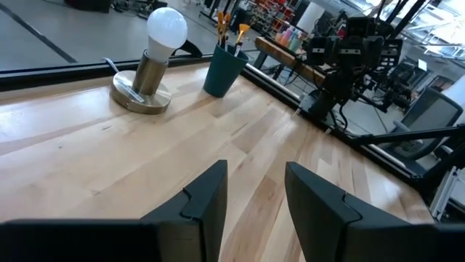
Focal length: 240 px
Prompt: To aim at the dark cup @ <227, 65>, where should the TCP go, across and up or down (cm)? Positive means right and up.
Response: (-2.6, 2.1)

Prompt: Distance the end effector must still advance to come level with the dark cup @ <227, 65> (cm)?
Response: 42.3

